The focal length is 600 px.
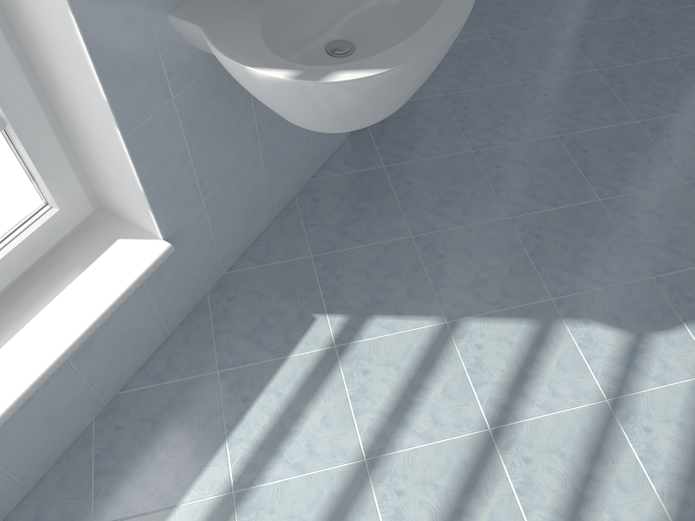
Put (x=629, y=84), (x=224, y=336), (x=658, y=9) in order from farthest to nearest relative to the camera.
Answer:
(x=658, y=9) → (x=629, y=84) → (x=224, y=336)

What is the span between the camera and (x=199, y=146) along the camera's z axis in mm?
1489

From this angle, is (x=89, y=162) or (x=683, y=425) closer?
(x=89, y=162)

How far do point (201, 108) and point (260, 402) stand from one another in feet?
2.53

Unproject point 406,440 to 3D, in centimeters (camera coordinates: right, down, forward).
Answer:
(15, 46, 154)

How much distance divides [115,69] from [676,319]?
162 centimetres

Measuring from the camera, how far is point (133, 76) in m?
1.21

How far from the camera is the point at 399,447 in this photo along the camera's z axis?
1.53m

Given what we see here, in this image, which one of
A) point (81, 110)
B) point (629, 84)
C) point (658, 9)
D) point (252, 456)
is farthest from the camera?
point (658, 9)

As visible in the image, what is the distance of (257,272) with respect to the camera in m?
1.87

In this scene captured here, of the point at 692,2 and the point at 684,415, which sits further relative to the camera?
the point at 692,2

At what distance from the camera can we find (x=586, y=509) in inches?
56.6

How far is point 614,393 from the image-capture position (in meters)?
1.62

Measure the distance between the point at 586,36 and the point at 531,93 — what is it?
50 cm

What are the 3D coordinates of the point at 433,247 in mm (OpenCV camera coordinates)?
(274, -42, 1923)

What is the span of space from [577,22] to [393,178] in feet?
4.26

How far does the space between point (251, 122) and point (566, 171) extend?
1.14m

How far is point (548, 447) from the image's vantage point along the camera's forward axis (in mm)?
1529

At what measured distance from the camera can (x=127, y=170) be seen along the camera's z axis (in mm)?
1344

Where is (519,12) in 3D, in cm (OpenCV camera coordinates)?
(78, -113, 274)

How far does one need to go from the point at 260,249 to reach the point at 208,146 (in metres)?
0.48

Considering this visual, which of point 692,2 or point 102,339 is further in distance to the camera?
point 692,2

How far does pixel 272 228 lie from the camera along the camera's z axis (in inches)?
77.8
